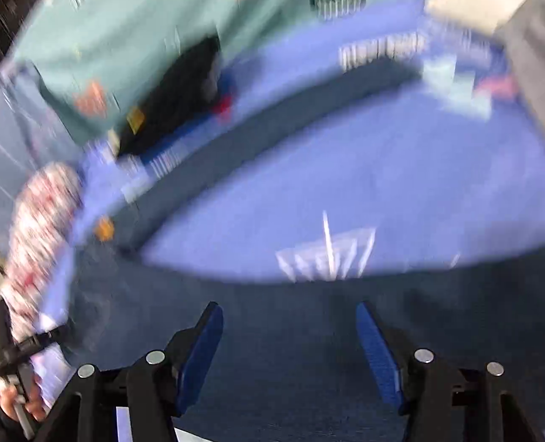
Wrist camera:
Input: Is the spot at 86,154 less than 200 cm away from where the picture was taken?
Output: yes
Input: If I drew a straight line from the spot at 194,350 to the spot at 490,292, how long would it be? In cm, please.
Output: roughly 18.1 cm
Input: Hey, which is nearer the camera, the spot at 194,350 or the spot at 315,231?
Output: the spot at 194,350
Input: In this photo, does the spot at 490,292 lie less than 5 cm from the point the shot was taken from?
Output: no
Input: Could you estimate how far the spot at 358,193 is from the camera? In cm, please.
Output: roughly 23.2 cm
